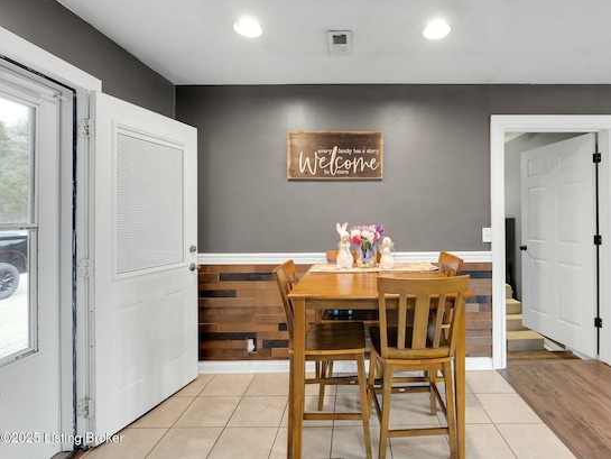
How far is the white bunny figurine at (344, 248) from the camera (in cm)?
248.2
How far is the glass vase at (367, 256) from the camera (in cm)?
248.4
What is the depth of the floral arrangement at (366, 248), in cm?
245.3
